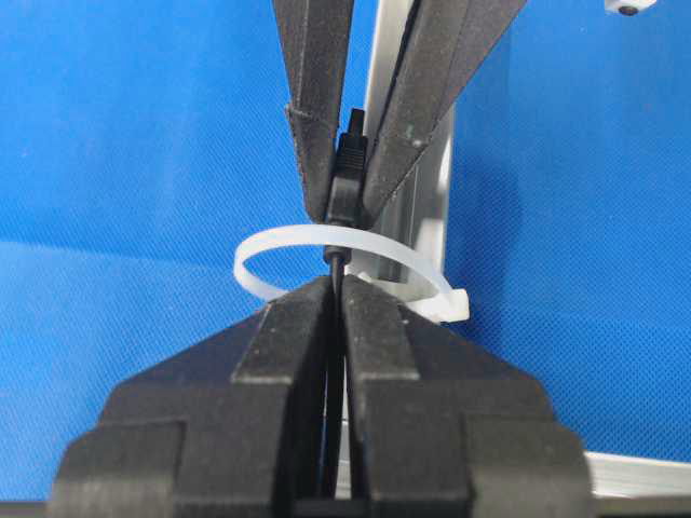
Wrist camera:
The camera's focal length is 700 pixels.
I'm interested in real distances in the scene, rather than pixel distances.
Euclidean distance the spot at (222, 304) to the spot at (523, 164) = 117 millimeters.
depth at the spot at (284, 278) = 233 millimeters.
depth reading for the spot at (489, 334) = 224 millimeters.
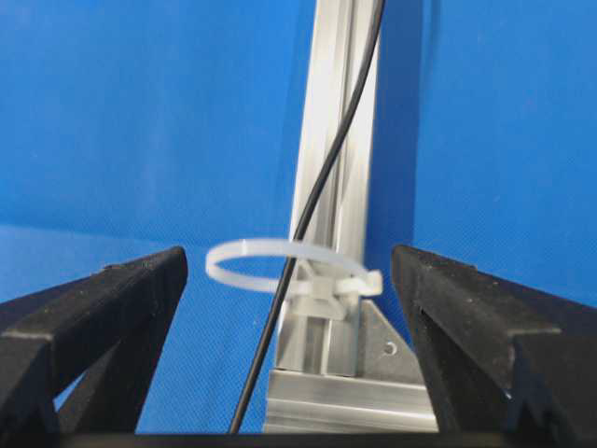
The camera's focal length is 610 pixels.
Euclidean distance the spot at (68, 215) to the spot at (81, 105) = 56 millimeters.
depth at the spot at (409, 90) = 285 millimeters.
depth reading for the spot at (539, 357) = 78 millimeters.
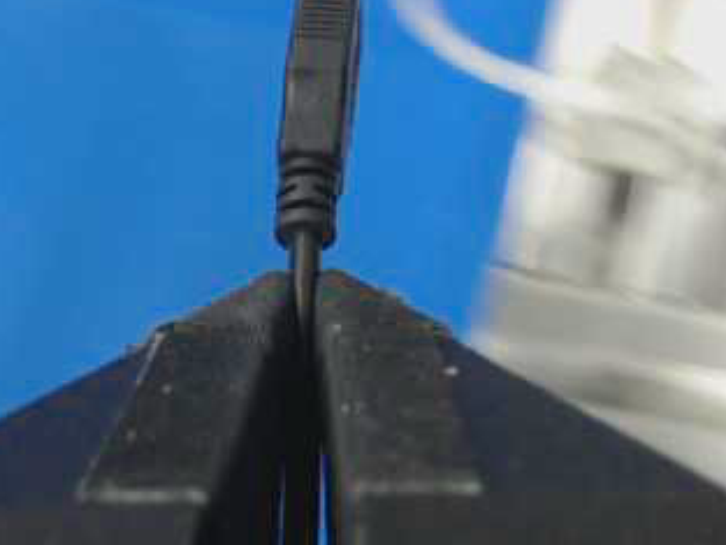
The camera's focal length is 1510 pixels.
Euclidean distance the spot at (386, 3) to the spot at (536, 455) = 193 millimeters.
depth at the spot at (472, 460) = 89 millimeters.
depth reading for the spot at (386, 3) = 274 millimeters.
